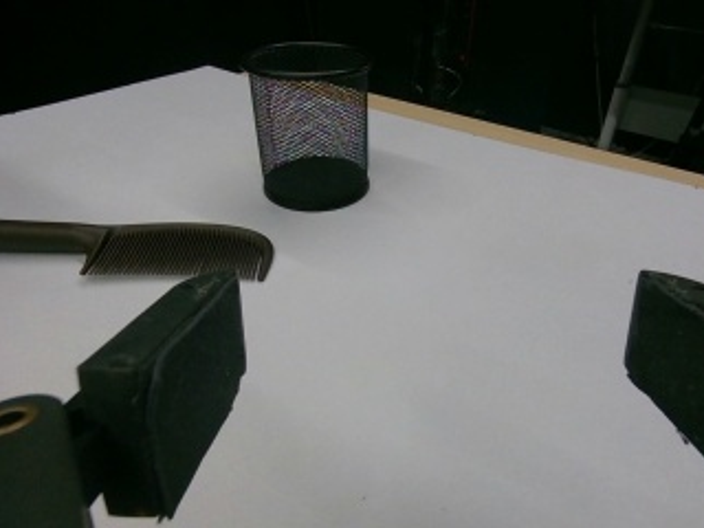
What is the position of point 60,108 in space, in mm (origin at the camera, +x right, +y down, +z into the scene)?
(-304, -163, 526)

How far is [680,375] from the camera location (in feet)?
0.254

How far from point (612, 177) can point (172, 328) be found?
410mm

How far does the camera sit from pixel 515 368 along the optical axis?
0.754 feet

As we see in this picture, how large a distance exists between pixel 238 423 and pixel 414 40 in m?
1.865

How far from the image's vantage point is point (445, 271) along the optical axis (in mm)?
292

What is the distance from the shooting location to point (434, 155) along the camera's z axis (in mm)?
429

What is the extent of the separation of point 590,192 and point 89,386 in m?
0.386

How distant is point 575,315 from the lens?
10.13 inches

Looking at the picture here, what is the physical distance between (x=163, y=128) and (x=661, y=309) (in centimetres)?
48.6

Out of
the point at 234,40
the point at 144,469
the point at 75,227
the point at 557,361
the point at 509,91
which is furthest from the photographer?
the point at 509,91

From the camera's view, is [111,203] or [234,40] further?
[234,40]

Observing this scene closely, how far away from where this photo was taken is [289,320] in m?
0.263

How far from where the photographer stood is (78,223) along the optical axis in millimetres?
345

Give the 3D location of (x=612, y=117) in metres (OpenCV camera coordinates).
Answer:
(0.845, -0.474, 1.474)

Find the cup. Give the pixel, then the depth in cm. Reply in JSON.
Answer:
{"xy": [306, 122], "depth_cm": 31.4}

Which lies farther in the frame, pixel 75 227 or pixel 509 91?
pixel 509 91

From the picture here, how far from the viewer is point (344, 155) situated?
33.7cm

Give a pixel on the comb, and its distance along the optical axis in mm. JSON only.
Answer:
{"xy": [137, 249], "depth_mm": 305}
